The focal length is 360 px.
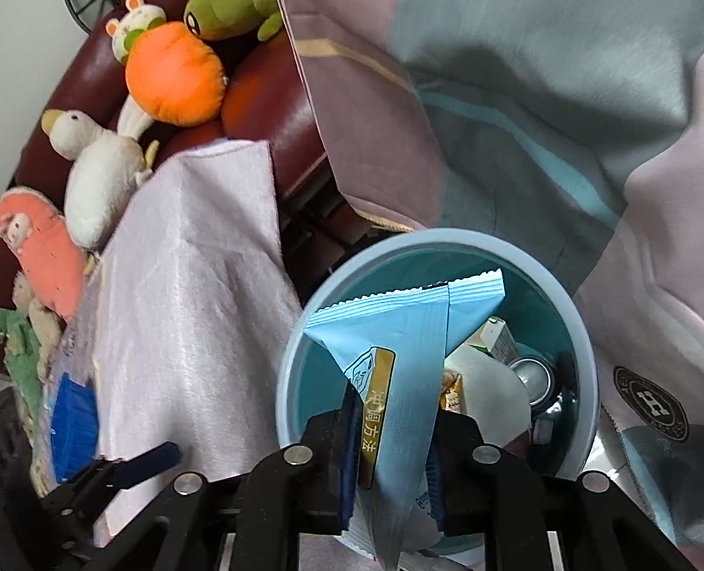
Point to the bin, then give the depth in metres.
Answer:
(436, 239), 0.244 metres

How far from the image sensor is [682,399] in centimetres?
13.7

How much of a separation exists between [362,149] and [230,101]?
1.725 ft

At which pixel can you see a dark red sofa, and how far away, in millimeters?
(278, 96), 534 millimeters

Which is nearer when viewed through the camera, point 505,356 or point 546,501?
point 546,501

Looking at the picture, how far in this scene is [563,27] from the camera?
0.291ft

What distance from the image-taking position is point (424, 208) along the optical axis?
13.85 inches

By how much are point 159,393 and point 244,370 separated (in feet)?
0.289

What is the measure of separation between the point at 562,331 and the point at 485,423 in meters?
0.125

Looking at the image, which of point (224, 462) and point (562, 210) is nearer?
point (562, 210)

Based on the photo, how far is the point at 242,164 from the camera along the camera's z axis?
1.658 feet

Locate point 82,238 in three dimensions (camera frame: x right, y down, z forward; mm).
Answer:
(-597, -108, 623)

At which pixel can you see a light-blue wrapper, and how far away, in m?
(412,342), 0.103 m

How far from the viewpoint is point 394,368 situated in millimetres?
96

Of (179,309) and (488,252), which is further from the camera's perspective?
(179,309)

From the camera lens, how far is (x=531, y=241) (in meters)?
0.249

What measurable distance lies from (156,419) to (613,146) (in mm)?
368

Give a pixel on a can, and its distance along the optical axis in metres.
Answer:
(533, 377), 0.297 metres

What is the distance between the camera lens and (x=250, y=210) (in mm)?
489

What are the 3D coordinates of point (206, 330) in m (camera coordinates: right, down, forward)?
(-0.127, 0.037, 0.293)

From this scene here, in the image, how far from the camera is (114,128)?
0.812 meters
